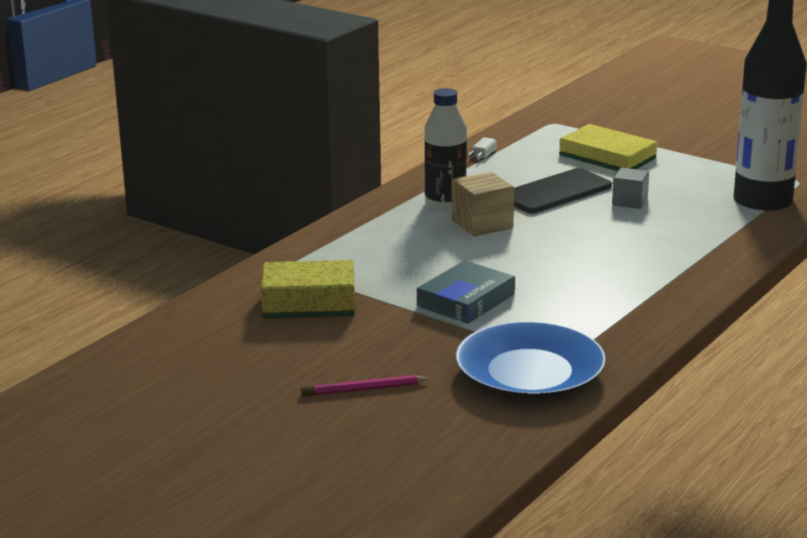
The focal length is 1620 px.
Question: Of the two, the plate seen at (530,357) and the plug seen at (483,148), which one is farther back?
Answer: The plug.

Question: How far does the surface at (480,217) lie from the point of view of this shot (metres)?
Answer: 2.00 metres, roughly.

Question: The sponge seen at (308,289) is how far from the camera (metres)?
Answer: Maybe 1.80 metres.

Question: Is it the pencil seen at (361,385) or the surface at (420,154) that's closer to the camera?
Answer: It's the pencil seen at (361,385).

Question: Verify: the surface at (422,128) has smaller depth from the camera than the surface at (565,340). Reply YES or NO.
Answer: NO

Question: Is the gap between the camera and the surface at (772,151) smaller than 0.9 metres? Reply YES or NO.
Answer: NO

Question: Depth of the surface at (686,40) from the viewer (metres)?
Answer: 2.71 metres or so.

